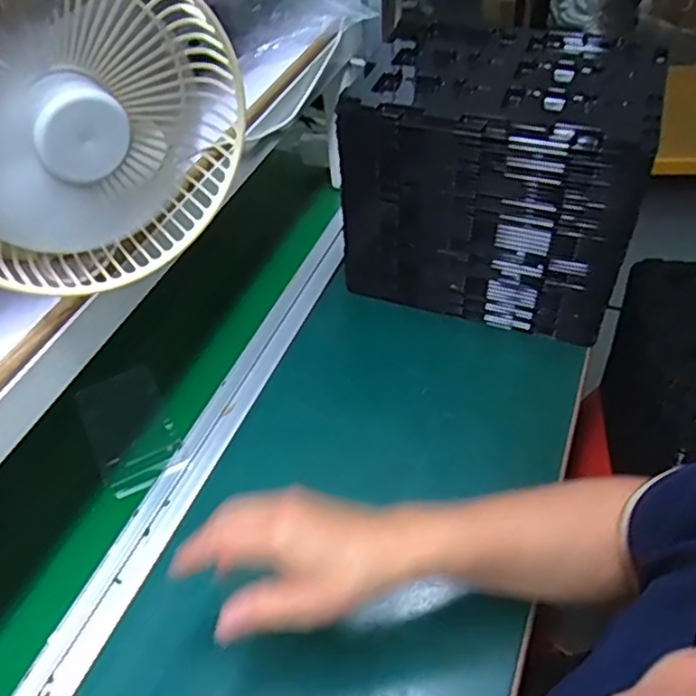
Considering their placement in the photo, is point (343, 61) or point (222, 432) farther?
point (343, 61)

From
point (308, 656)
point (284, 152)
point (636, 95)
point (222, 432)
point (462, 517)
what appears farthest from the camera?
point (284, 152)

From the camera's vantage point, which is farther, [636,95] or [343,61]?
[343,61]

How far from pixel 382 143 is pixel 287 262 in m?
0.342

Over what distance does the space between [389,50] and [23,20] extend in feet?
1.522

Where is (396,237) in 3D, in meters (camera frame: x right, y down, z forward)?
(0.049, -0.112, 0.676)

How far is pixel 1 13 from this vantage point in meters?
0.349

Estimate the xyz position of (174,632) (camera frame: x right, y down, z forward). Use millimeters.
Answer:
(-130, 212, 496)

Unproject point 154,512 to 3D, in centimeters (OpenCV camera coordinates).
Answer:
(-17.2, 14.5, 59.0)

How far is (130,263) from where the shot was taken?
0.456m

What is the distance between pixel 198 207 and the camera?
1.516 feet

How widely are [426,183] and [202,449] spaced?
0.330 meters

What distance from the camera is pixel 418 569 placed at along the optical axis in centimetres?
42.1

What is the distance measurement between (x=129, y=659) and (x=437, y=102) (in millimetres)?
551

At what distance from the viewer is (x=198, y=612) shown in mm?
502

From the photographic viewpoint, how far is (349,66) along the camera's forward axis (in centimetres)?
77.9

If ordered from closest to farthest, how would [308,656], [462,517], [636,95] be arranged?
[462,517] < [308,656] < [636,95]

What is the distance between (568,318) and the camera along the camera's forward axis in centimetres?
67.3

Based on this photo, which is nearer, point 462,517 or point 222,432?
point 462,517

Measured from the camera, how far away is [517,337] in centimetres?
70.8

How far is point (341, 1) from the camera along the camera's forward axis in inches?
28.43

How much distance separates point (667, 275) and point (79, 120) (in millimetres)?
671

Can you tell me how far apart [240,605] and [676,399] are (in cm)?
50.4
